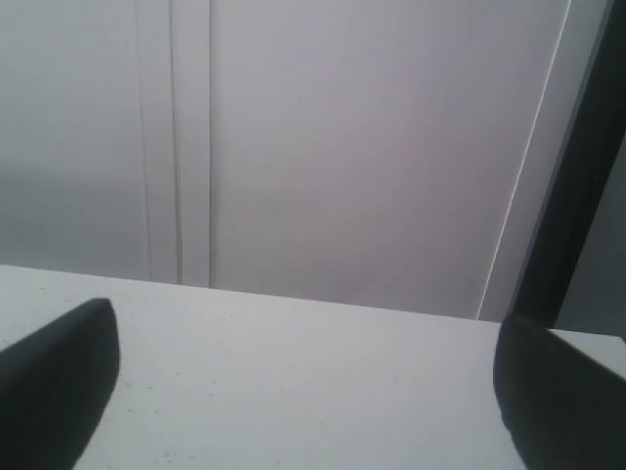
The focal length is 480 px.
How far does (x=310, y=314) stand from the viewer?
18.07 inches

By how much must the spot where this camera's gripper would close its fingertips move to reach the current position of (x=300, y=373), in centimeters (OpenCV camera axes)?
(-0.8, 9.6, 26.9)

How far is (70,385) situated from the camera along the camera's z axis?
0.10 m

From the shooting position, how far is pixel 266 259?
0.99 meters

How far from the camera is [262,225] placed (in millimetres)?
961

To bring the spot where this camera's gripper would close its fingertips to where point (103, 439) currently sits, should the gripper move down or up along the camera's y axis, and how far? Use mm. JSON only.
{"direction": "down", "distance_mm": 116}

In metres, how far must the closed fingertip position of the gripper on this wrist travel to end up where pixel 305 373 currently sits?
0.29

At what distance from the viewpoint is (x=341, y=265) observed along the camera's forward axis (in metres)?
0.98

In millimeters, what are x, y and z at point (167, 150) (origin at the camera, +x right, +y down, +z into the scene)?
(-272, -122, 915)

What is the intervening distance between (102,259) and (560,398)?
41.81 inches

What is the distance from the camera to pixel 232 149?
898 millimetres

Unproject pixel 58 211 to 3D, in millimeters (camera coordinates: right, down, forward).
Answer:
(-515, -6, 988)

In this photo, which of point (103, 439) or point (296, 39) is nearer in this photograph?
point (103, 439)

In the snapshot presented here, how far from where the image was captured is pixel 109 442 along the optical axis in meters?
0.32

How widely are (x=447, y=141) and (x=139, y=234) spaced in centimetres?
63.6

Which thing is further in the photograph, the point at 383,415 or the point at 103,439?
the point at 383,415

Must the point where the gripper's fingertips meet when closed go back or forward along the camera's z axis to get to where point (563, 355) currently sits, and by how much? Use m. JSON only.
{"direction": "back", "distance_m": 0.025}

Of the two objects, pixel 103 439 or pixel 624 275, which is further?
pixel 624 275

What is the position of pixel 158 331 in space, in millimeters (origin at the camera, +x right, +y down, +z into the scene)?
(-133, 101, 421)

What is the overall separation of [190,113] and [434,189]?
46.8 cm

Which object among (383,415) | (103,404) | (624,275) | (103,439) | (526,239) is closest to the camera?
(103,404)

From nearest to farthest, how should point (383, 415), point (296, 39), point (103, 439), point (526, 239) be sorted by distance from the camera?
point (103, 439)
point (383, 415)
point (296, 39)
point (526, 239)

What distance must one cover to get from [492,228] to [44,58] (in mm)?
860

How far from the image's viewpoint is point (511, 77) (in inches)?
31.15

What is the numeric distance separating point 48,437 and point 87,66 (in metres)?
0.89

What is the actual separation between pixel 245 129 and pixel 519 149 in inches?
19.07

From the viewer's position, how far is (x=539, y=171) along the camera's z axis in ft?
2.79
